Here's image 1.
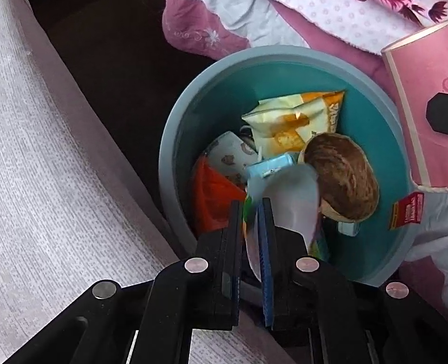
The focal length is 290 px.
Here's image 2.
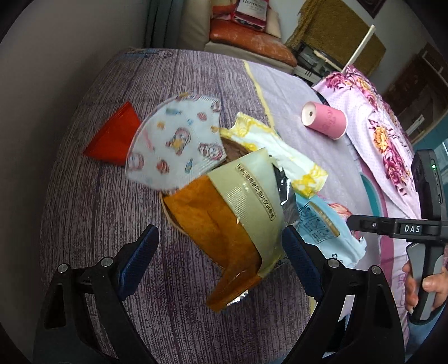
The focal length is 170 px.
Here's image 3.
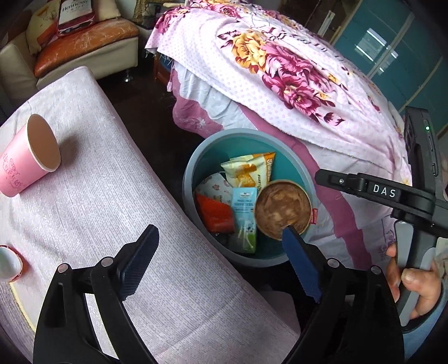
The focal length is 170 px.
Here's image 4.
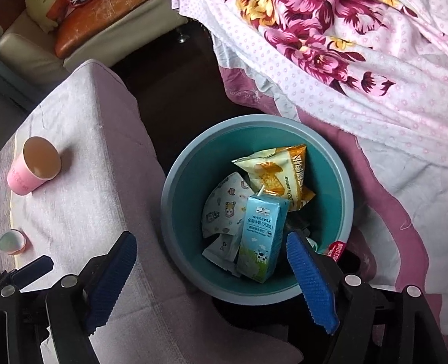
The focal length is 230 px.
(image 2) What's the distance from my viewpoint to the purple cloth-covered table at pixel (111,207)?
Approximately 15.5 centimeters.
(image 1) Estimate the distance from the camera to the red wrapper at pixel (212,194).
23.6 centimeters, roughly.
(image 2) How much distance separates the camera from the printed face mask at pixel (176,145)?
I'd say 16.0 centimeters.
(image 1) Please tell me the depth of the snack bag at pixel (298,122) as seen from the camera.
Roughly 29.6 centimeters.
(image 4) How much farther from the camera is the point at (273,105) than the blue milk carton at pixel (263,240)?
Depth difference is 21.8 centimeters.
